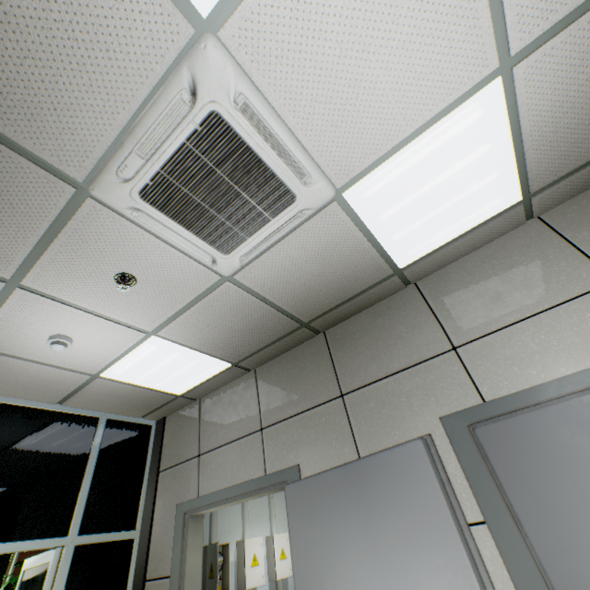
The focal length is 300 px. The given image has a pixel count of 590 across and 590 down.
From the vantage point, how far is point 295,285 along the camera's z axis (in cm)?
244

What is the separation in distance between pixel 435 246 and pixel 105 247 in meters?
2.37

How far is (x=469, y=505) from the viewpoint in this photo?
5.84 feet

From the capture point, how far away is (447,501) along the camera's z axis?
1.61m

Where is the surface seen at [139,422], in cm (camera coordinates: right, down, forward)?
(-213, 175, 405)

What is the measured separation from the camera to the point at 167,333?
268 cm

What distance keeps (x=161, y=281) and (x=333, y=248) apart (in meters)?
1.30

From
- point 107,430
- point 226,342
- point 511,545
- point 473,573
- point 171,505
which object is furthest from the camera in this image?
point 107,430

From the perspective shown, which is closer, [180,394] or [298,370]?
[298,370]

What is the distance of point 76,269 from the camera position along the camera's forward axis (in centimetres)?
199

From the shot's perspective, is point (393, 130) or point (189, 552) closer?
point (393, 130)

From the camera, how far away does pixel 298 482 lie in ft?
7.81

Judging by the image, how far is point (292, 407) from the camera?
2.89m

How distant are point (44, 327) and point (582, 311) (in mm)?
3861

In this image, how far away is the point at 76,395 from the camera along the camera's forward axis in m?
3.30

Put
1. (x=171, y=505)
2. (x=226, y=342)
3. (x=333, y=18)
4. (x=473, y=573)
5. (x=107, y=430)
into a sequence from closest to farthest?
(x=333, y=18) < (x=473, y=573) < (x=226, y=342) < (x=171, y=505) < (x=107, y=430)

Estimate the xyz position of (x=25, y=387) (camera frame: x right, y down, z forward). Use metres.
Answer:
(-2.77, 0.95, 3.03)

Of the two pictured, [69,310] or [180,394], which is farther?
[180,394]

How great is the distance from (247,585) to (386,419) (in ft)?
11.2

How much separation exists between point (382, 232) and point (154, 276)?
1680 mm

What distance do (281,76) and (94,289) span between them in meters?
1.87

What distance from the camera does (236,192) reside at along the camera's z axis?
1673 millimetres

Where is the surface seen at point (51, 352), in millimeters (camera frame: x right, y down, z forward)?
(-2184, 516, 2643)
